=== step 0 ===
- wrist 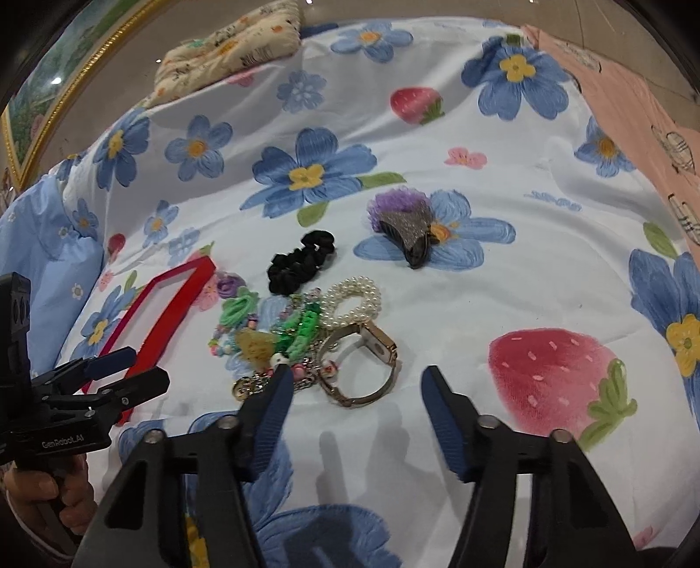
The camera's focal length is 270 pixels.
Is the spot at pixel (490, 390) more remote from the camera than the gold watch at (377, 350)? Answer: no
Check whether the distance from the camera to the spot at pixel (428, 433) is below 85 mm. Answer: no
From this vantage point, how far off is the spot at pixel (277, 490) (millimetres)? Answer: 133 mm
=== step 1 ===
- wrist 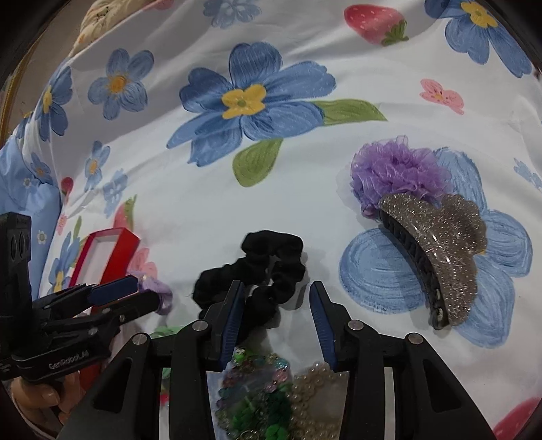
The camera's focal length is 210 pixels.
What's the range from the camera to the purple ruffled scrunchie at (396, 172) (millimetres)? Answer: 125 mm
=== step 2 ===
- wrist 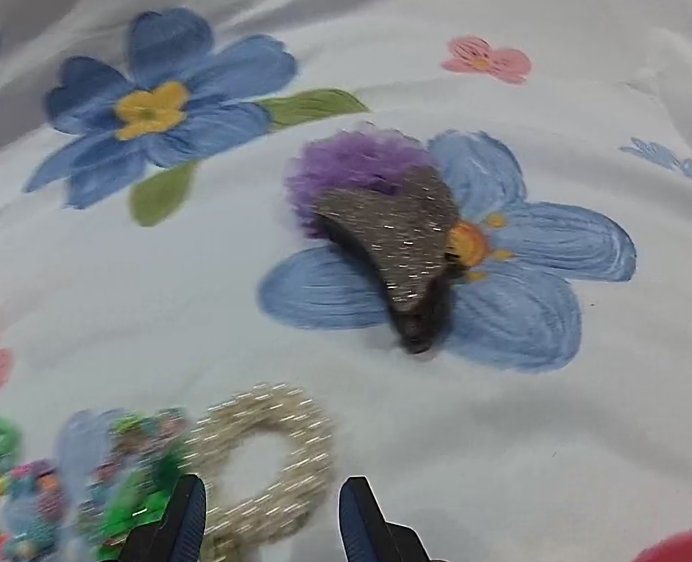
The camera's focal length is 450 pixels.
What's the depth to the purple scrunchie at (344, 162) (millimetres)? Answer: 236 mm
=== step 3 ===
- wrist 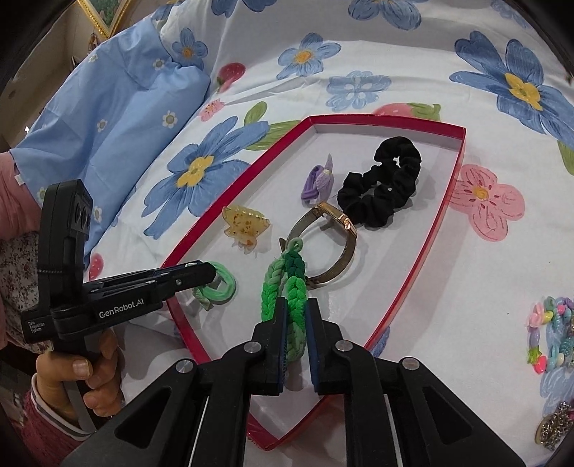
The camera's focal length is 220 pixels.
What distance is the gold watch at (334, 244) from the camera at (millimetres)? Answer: 171 mm
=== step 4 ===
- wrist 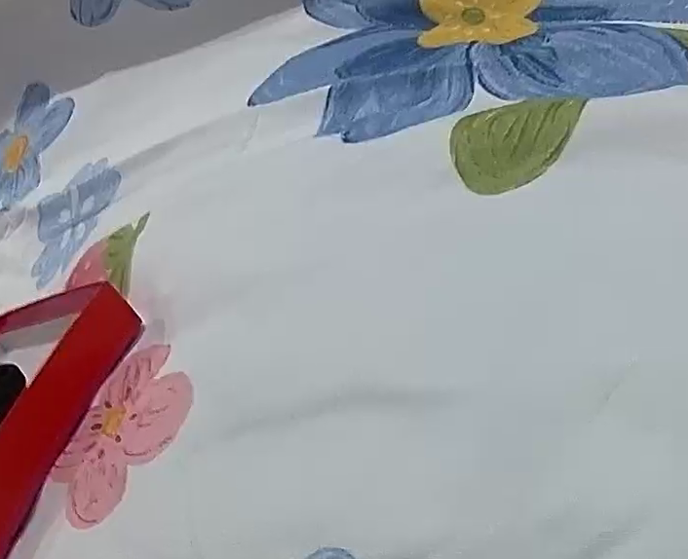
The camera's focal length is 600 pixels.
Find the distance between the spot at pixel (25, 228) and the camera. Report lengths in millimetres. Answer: 463 mm
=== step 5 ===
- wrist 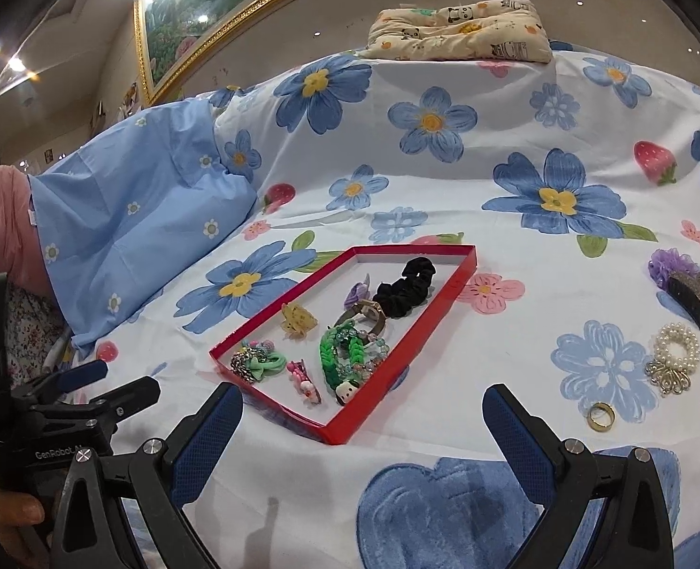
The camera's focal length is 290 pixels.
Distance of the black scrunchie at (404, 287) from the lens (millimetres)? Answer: 334 mm
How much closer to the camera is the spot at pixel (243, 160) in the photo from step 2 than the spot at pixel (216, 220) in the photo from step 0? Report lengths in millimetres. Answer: 198 mm
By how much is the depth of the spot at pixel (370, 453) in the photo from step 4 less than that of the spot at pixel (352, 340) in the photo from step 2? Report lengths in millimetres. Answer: 31 mm
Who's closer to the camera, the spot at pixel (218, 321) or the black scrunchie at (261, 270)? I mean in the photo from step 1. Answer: the spot at pixel (218, 321)
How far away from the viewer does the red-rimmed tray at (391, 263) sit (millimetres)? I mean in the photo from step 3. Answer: 140 mm
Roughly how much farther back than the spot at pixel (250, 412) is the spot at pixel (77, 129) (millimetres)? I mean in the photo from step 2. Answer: 238 mm
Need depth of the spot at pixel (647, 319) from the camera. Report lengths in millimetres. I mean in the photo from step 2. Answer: 165 mm
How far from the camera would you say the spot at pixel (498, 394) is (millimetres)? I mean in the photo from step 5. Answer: 91 mm
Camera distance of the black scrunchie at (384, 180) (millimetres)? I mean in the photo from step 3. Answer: 168 mm
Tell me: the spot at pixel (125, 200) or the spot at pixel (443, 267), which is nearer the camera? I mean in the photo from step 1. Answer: the spot at pixel (443, 267)
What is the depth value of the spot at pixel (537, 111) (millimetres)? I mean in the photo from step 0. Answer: 331 mm
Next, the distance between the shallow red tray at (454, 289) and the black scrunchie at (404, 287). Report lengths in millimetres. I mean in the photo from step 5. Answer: 61 mm
